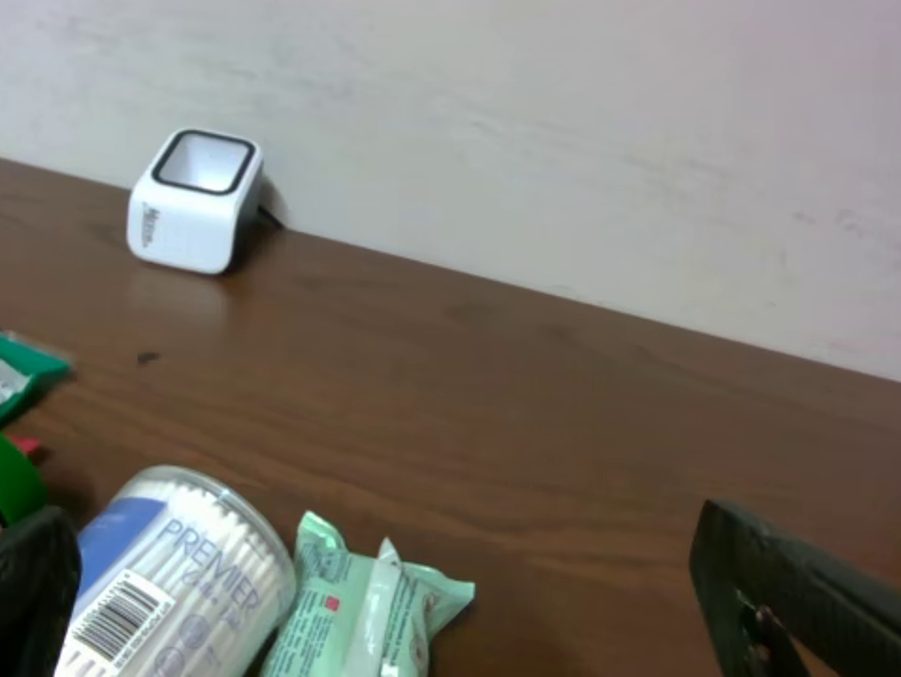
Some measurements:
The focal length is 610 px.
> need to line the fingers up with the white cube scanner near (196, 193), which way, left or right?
The white cube scanner near (196, 193)? left.
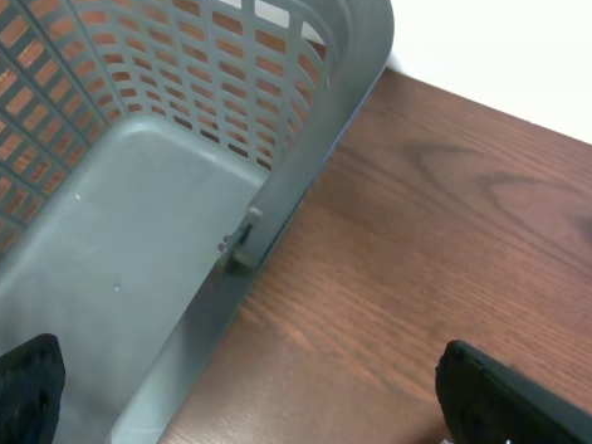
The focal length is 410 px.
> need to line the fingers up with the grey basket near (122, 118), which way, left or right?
The grey basket near (122, 118)? left.
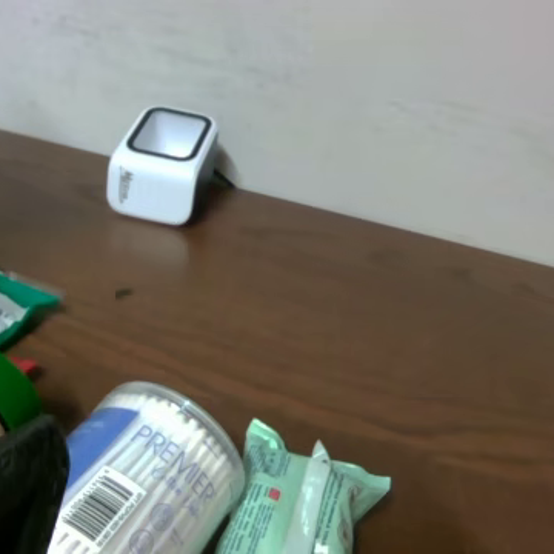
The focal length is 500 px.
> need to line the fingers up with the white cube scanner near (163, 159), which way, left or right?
The white cube scanner near (163, 159)? left.
